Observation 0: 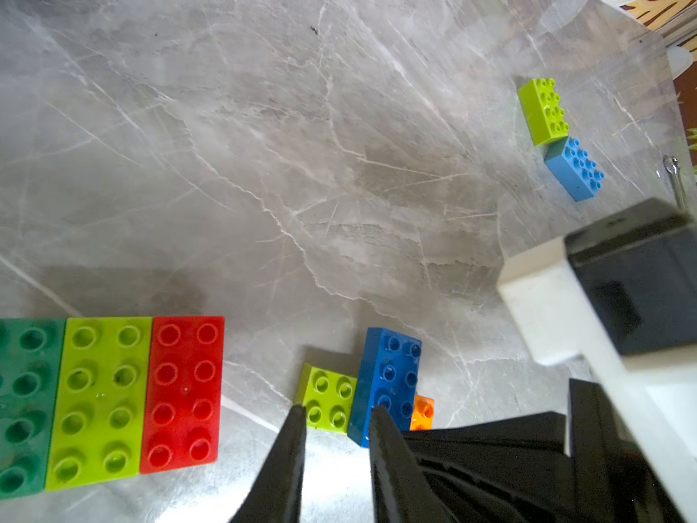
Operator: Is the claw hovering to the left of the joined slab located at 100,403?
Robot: no
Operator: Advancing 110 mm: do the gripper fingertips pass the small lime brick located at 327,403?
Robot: yes
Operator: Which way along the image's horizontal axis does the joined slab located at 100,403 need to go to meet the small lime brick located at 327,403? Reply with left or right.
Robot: right
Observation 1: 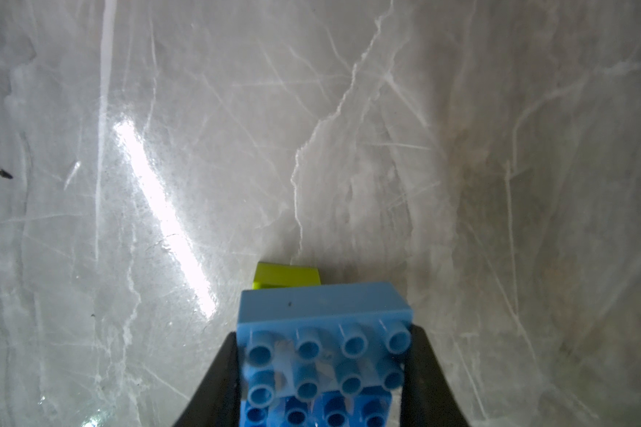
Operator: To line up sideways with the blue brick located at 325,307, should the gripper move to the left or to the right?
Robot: right
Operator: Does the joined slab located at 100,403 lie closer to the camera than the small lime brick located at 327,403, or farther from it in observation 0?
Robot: closer
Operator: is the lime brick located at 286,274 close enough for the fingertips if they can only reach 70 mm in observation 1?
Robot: yes
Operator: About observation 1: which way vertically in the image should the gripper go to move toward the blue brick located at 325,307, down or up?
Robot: up
